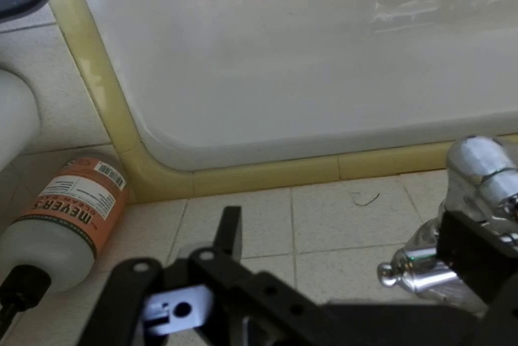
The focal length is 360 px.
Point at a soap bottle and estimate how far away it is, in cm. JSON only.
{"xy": [53, 240], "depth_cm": 26.7}
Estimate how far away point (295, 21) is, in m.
0.374
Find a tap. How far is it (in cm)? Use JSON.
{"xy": [497, 193], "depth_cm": 17.8}
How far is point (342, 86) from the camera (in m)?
0.361
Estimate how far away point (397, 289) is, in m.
0.257
